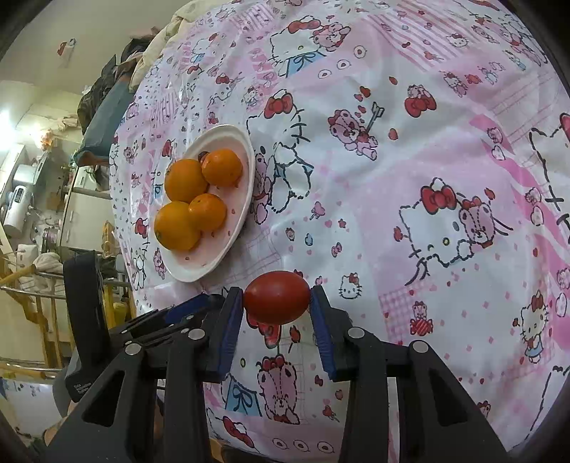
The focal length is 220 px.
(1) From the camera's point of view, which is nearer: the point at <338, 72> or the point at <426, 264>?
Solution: the point at <426, 264>
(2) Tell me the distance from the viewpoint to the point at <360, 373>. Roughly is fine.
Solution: about 6 cm
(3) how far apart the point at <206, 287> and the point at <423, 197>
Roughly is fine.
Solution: about 24 cm
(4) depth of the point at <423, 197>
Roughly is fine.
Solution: about 11 cm
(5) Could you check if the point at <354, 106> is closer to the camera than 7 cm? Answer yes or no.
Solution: no
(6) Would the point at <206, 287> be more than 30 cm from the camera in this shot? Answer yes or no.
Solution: no
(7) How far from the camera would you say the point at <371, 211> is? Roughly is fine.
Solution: about 14 cm
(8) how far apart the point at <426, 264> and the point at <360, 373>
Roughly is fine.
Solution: about 8 cm
